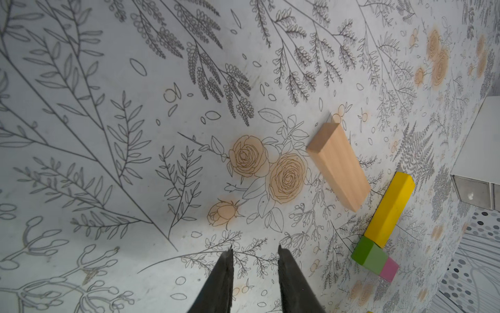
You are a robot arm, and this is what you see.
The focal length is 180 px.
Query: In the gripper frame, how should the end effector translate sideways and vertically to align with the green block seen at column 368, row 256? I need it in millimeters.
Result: Right: 140 mm, down: 105 mm
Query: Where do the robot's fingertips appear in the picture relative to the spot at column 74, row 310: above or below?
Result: Above
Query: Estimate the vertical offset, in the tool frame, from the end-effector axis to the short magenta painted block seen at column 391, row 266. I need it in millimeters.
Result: Down: 159 mm
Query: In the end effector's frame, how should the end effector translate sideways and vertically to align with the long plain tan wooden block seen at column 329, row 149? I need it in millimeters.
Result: Right: 60 mm, up: 32 mm
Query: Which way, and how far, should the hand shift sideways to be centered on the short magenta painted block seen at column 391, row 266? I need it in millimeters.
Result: Right: 202 mm
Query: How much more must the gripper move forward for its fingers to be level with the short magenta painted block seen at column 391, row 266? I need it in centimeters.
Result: 9.6 cm
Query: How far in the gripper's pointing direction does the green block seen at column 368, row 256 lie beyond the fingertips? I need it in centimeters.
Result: 7.5 cm
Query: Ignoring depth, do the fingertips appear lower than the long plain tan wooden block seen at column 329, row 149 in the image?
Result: Yes
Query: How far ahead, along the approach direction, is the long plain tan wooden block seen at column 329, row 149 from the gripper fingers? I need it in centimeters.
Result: 6.1 cm
